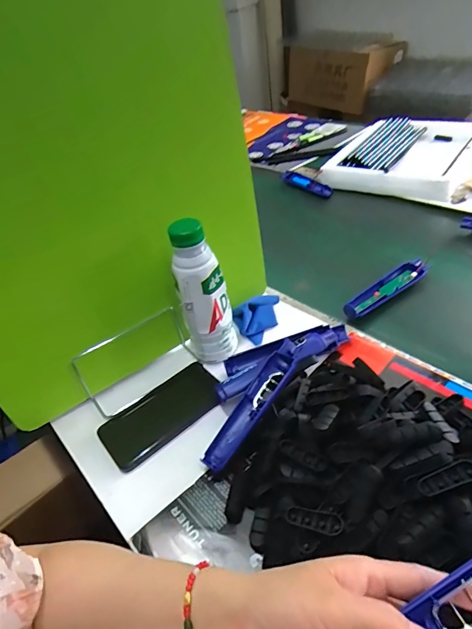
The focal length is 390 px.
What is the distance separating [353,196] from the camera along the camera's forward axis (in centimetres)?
90.9

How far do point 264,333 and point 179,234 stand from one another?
21.4 centimetres

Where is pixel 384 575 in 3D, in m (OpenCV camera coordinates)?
(0.094, 0.166, 0.246)

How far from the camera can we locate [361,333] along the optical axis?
0.538m

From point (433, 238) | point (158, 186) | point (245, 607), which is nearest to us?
point (245, 607)

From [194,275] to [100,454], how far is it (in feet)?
0.790

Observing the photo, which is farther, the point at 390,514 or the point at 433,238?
the point at 433,238

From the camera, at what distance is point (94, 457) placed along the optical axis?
1.503 ft

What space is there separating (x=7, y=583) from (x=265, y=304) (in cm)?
44.2

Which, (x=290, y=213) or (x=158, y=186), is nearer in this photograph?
(x=158, y=186)

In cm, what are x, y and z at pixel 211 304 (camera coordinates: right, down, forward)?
(-3.0, -1.3, 47.8)

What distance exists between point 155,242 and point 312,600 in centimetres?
38.8

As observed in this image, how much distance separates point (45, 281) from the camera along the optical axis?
0.456 meters

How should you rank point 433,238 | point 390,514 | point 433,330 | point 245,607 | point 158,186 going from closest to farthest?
point 245,607
point 390,514
point 158,186
point 433,330
point 433,238

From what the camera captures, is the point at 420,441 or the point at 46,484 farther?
the point at 46,484

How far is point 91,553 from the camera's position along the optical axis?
32.3cm

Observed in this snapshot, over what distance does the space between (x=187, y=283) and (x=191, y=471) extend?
0.212m

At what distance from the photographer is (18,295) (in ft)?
1.509

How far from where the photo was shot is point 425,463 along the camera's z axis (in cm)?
32.6

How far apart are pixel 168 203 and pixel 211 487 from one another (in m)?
0.310

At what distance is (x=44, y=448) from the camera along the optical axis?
990 millimetres

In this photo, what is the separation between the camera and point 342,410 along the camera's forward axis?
407 millimetres

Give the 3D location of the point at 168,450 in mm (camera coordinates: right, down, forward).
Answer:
(-78, 159, 451)
